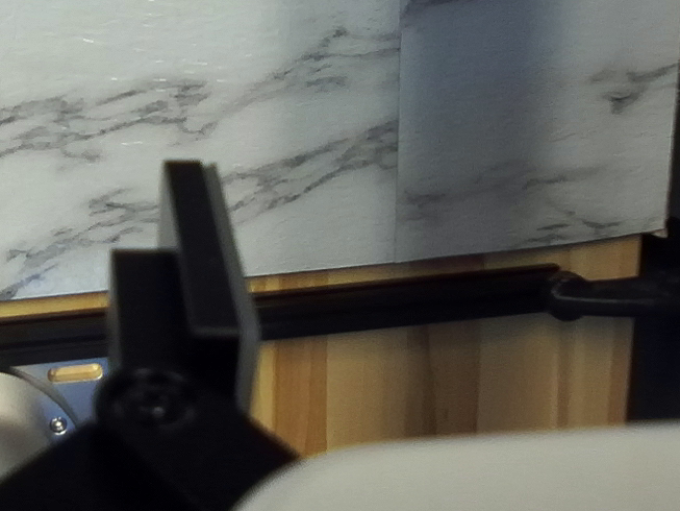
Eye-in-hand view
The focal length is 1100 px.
quick q: the spot at 673,126 under 0.5 meters from the cam? (yes/no)
Answer:
no
How far into the scene is the spot at 529,297, counting from the camera? Give it in m. Number only.
Answer:
0.637
What's the camera's distance to the spot at 585,240? Give it in m. Number only.
Answer:
0.650
